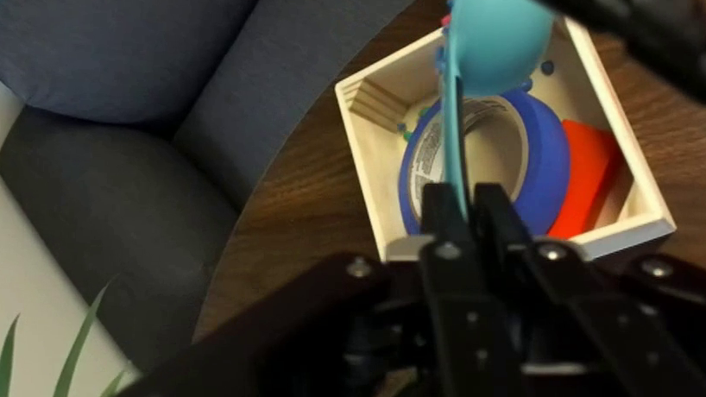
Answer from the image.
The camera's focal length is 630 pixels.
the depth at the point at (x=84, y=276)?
4.1 feet
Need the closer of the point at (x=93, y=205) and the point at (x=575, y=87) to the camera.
The point at (x=575, y=87)
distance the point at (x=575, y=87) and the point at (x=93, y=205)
3.7 feet
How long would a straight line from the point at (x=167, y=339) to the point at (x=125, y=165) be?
1.2 feet
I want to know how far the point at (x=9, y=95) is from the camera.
4.8 feet
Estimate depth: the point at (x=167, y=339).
3.7 feet
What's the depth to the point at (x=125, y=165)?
4.2 feet
